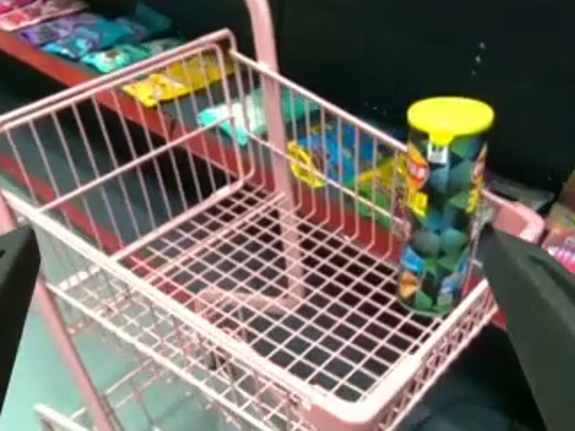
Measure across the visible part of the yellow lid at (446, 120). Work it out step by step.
Real span ≈ 6.5 cm
Edges: (409, 120), (492, 120)
Span in the image = 492 − 409 = 83 px
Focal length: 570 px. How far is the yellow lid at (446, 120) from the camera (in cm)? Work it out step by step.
Depth = focal length × real span ÷ span in the image = 570 × 6.5 ÷ 83 = 44.6 cm
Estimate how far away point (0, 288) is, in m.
0.109
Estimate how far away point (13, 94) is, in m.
2.206
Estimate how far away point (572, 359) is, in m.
0.094
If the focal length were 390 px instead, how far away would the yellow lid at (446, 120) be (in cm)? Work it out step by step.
Depth = focal length × real span ÷ span in the image = 390 × 6.5 ÷ 83 = 30.5 cm
